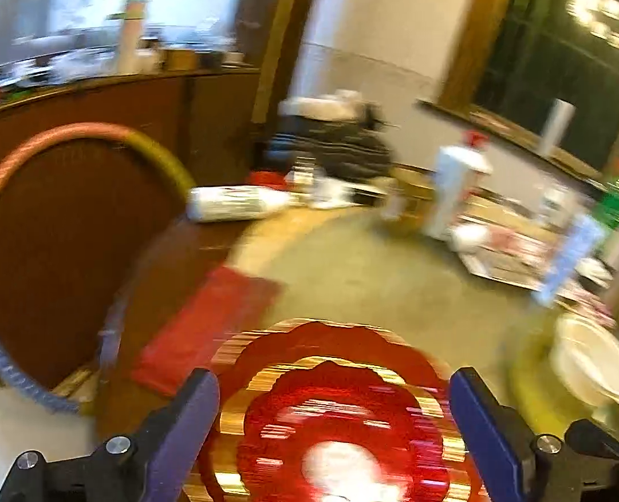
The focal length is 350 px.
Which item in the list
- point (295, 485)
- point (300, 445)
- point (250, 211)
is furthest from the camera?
point (250, 211)

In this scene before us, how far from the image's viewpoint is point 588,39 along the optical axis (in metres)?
1.121

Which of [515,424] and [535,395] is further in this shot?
[535,395]

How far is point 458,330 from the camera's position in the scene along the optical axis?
1.352 feet

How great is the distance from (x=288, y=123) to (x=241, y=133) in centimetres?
97.4

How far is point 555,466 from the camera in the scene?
56 millimetres

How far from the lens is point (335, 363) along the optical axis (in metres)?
0.255

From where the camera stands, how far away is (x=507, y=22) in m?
1.317

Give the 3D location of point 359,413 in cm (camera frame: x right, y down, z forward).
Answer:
(3.5, 11.8, 23.7)

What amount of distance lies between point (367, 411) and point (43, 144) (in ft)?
3.216

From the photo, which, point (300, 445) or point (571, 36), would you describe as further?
point (571, 36)

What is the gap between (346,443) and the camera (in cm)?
22.4

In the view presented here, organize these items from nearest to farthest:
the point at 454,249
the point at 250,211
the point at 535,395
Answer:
1. the point at 535,395
2. the point at 250,211
3. the point at 454,249

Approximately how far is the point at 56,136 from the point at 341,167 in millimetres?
766

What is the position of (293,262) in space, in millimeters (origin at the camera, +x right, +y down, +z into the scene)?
(-20, 14, 433)

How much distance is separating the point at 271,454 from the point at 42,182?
3.128 ft

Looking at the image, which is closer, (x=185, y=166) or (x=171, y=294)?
(x=171, y=294)

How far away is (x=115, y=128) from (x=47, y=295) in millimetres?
535

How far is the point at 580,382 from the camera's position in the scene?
0.951ft

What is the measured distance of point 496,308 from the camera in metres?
0.466

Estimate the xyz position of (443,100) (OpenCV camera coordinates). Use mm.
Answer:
(638, -749, 1527)

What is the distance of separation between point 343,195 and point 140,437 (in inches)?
23.54

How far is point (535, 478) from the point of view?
5.8 centimetres
